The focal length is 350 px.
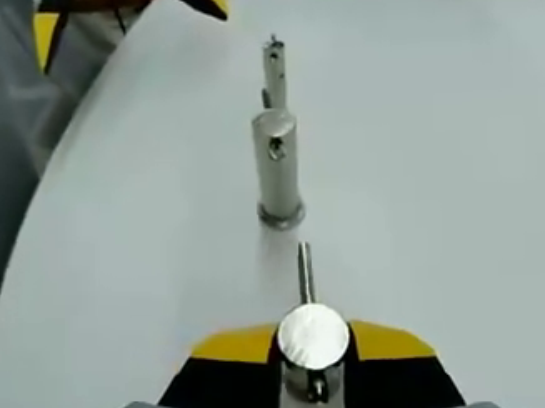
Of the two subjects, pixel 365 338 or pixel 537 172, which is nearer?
pixel 365 338

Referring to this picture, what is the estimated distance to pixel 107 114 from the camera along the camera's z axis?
278mm

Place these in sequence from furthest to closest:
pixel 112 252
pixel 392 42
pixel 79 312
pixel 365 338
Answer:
pixel 392 42
pixel 112 252
pixel 79 312
pixel 365 338

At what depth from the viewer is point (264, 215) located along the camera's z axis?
0.195m

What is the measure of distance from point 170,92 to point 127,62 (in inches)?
3.94

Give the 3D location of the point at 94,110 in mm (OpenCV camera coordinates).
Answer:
(-163, -80, 284)

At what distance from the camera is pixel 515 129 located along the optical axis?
0.229 metres

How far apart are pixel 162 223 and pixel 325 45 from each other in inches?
9.37

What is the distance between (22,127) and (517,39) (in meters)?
0.564

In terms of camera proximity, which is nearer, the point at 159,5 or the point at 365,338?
the point at 365,338

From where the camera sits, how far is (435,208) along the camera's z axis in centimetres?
19.1

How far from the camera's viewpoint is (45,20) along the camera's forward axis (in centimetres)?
19.2

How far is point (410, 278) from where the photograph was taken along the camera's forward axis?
166 mm

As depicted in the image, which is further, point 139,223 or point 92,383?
point 139,223

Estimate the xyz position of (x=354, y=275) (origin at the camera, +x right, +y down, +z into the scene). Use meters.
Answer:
(0.040, 0.036, 0.172)

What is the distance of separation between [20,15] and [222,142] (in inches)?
10.30

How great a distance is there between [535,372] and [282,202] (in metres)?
0.158

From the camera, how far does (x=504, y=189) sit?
19.5cm

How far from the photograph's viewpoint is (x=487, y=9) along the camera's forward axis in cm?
39.9

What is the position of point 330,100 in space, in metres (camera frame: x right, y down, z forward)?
(0.045, -0.080, 0.263)

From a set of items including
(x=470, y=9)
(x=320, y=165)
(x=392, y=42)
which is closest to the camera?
(x=320, y=165)

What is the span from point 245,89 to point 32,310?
0.754 ft

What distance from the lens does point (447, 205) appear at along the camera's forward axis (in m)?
0.192
